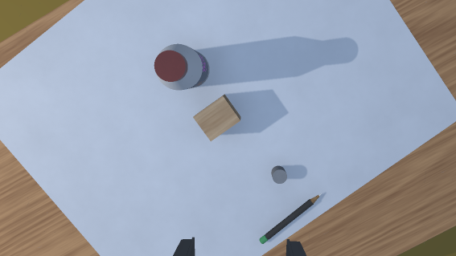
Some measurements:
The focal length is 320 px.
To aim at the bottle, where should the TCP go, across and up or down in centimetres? left: 6.0, then up: 6.0
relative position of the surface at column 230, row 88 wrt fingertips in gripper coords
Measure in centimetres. left: 1.8, then up: 2.9, then forward: 32.5
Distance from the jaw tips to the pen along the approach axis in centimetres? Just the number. 30.6
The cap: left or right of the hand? right
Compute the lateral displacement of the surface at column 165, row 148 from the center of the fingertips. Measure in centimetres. left: 10.9
